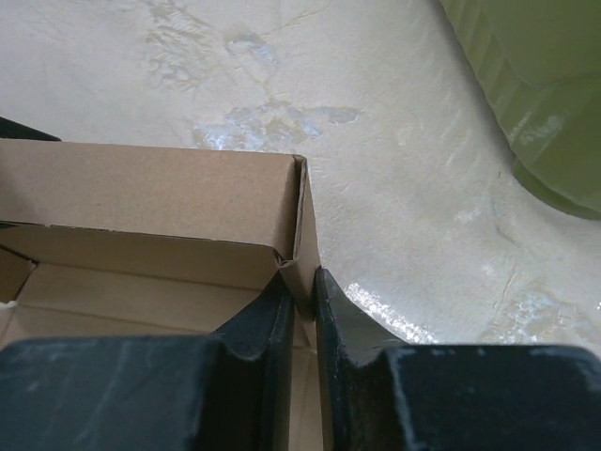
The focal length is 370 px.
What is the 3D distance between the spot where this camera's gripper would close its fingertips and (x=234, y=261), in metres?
0.032

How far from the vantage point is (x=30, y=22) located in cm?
31.2

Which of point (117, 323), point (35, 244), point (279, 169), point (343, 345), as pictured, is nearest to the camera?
point (343, 345)

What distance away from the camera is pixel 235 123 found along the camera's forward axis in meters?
0.258

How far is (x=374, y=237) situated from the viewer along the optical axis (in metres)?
0.222

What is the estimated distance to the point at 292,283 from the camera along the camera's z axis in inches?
4.32

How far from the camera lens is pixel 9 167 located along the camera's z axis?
105mm

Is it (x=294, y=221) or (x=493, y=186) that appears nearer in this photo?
(x=294, y=221)

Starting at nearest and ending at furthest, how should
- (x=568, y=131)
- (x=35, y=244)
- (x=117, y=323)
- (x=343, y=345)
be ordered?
(x=343, y=345), (x=568, y=131), (x=35, y=244), (x=117, y=323)

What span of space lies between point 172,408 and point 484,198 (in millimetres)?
223

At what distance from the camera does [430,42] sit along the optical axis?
0.851 feet

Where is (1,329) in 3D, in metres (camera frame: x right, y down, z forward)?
(-0.178, 0.057, 0.212)

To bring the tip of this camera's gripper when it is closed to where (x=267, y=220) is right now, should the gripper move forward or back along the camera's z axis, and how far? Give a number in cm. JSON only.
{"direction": "back", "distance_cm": 5.7}

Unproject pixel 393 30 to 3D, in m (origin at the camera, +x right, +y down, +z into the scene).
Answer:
(0.062, -0.146, 0.266)

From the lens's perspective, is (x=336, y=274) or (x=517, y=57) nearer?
(x=517, y=57)

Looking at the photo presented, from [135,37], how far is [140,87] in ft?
0.170

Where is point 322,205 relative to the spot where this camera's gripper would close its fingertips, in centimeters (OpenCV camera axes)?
(1.1, -3.4, 8.3)

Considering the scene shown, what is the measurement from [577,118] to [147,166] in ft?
0.535

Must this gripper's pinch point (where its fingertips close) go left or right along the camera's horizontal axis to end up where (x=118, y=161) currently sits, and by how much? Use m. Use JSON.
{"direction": "left", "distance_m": 0.052}

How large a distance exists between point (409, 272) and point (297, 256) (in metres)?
0.131

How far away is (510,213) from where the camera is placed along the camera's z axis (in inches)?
8.54

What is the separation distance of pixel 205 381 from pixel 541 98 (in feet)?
0.605

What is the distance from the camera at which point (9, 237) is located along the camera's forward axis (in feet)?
0.549

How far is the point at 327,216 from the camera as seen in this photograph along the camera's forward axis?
0.753 feet

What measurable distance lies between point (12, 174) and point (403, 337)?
0.376 feet

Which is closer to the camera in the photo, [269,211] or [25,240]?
[269,211]

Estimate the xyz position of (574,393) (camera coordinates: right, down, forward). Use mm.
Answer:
(22, 14, 31)
